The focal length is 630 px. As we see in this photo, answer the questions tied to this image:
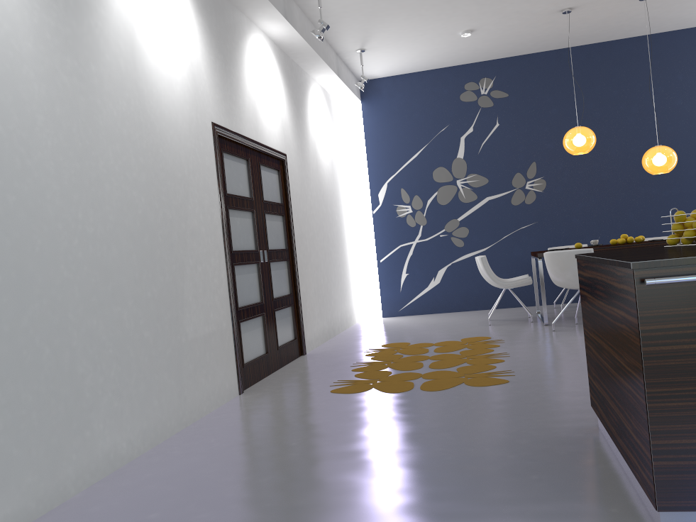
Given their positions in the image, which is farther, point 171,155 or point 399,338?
point 399,338

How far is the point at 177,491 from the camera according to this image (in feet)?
9.10

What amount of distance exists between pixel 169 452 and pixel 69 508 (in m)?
0.74

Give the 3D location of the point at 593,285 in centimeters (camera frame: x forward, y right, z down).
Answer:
(269, 105, 10)

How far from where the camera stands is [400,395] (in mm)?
4188

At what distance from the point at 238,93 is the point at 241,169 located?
635 millimetres

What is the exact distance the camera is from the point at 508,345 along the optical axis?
577 cm

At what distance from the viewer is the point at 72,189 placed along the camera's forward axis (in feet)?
9.99

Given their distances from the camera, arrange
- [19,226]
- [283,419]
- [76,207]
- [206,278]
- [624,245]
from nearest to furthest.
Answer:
1. [19,226]
2. [76,207]
3. [283,419]
4. [206,278]
5. [624,245]

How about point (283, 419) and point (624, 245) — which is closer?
point (283, 419)

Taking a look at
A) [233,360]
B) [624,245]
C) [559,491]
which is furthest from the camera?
[624,245]

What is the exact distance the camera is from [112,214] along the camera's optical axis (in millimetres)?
3353

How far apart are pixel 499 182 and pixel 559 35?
2.04 m

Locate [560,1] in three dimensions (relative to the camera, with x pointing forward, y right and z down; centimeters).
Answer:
(685, 232, -284)

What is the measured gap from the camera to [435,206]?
356 inches

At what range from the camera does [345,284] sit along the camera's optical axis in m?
8.46

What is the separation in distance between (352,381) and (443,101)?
5417mm

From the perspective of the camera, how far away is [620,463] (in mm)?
2578

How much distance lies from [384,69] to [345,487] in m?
7.17

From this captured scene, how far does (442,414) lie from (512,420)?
0.42 meters

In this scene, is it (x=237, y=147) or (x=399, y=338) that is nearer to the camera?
(x=237, y=147)

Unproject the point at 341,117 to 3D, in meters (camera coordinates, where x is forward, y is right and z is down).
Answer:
(9.25, -0.09, -2.11)

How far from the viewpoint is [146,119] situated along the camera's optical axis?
3.79m
